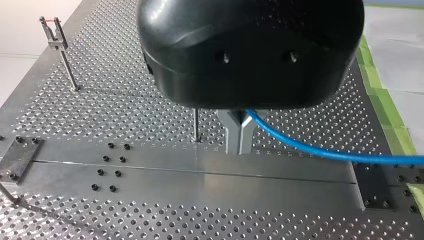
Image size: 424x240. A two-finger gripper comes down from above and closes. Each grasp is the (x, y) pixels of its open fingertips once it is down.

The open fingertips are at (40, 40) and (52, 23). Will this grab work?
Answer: Yes

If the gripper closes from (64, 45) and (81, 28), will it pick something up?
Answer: No

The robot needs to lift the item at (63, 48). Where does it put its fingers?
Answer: [[33, 35], [73, 29]]

